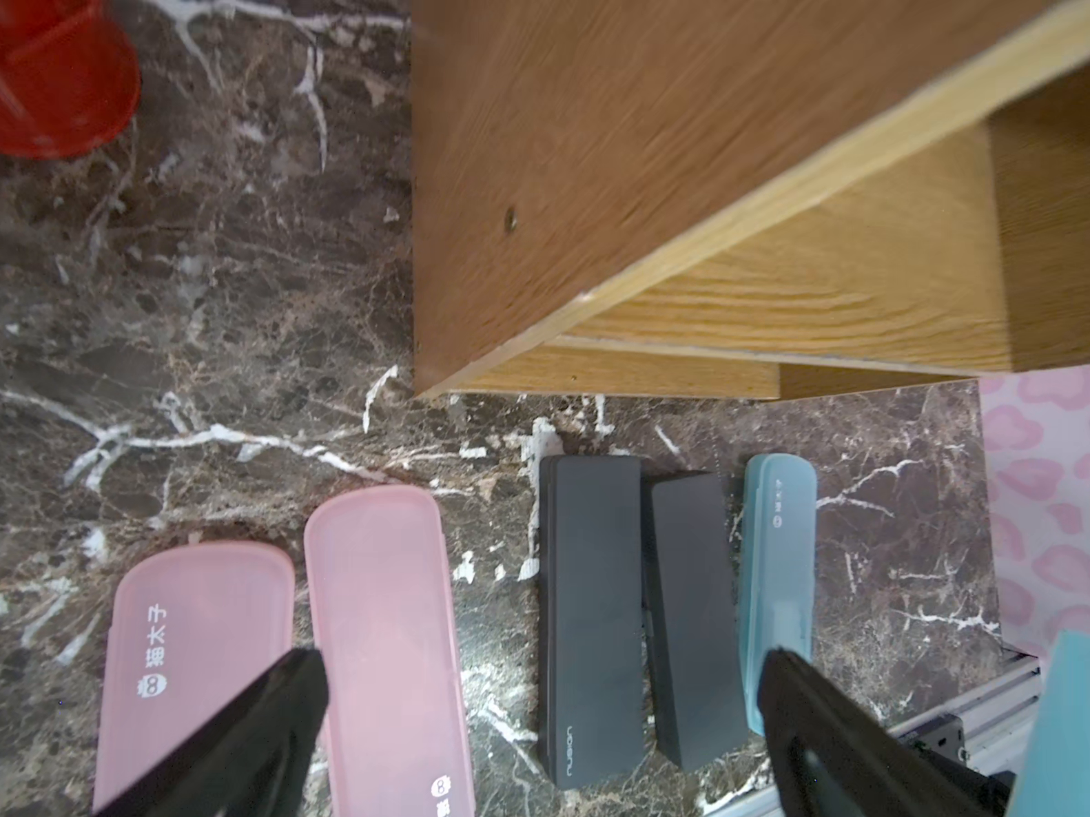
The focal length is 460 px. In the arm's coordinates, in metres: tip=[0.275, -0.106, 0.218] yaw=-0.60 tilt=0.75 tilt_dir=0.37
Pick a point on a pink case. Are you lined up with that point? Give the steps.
Pink case: at (378, 566)
Going straight down, the gripper lands at: (387, 548)
Offset right in the image ≈ -0.005 m
Offset up in the image ≈ -0.009 m
Image right, in the arm's axes = (cos(yaw), sin(yaw)) = (cos(-0.60), sin(-0.60)) = (0.825, -0.565)
Image up, in the arm's axes = (-sin(yaw), cos(yaw)) = (0.565, 0.825)
Move = offset right × image right + offset up × image up = -0.005 × (0.825, -0.565) + (-0.009) × (0.565, 0.825) = (-0.009, -0.005) m
Goal = tip + move = (0.275, -0.106) + (-0.009, -0.005) = (0.266, -0.111) m
Length of the move = √((-0.009)² + (-0.005)²) = 0.010 m
Lined up (within 0.02 m)? 0.010 < 0.02, so yes
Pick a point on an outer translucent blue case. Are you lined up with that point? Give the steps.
Outer translucent blue case: at (778, 558)
Going straight down, the gripper lands at: (387, 548)
Offset right in the image ≈ 0.320 m
Offset up in the image ≈ -0.028 m
Image right, in the arm's axes = (cos(yaw), sin(yaw)) = (cos(-0.60), sin(-0.60)) = (0.825, -0.565)
Image up, in the arm's axes = (-sin(yaw), cos(yaw)) = (0.565, 0.825)
Move = offset right × image right + offset up × image up = 0.320 × (0.825, -0.565) + (-0.028) × (0.565, 0.825) = (0.248, -0.204) m
Goal = tip + move = (0.275, -0.106) + (0.248, -0.204) = (0.523, -0.310) m
Length of the move = √(0.248² + (-0.204)²) = 0.321 m
Lined up (within 0.02 m)? 0.321 ≥ 0.02, so no
